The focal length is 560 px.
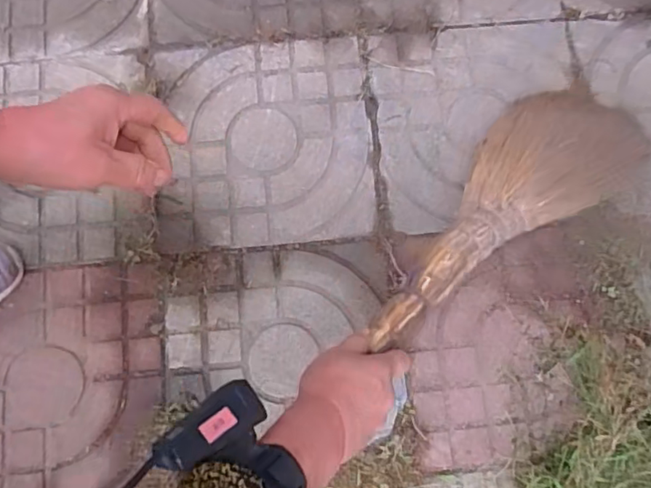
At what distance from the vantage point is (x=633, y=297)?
726 millimetres

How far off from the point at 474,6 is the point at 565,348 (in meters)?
0.49

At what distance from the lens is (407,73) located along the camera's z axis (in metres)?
0.78

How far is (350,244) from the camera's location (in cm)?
73.4

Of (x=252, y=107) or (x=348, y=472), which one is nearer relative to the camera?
(x=348, y=472)

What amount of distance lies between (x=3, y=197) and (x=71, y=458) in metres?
0.35

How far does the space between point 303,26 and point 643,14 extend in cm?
48.9

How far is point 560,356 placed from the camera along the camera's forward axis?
711 mm

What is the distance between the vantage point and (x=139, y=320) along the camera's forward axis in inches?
28.08

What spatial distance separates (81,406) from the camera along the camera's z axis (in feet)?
2.27

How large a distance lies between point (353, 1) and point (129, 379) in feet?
1.98

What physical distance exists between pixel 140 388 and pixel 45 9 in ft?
1.83

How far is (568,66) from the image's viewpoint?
0.79 m

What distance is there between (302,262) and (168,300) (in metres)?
0.18

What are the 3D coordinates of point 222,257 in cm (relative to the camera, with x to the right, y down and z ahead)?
(-13.6, 1.8, 73.0)

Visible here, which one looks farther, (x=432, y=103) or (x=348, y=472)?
(x=432, y=103)

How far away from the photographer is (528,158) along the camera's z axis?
0.68 meters

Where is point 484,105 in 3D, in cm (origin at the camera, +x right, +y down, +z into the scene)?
(22.0, -19.2, 76.9)

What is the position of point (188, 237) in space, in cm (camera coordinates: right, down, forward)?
(-18.1, -0.9, 73.4)

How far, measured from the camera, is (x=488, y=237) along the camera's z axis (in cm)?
60.1

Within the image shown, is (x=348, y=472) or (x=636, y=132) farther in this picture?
(x=636, y=132)
